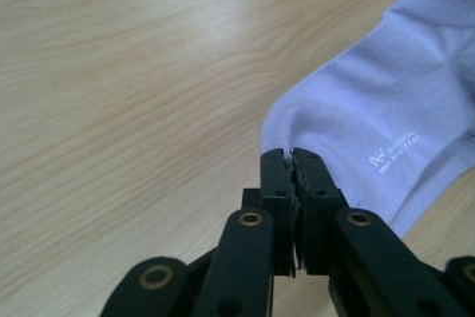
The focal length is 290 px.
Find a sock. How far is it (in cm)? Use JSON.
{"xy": [438, 70], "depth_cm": 14.7}
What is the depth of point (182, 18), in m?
0.27
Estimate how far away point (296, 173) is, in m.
0.10
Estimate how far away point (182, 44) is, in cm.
25.2
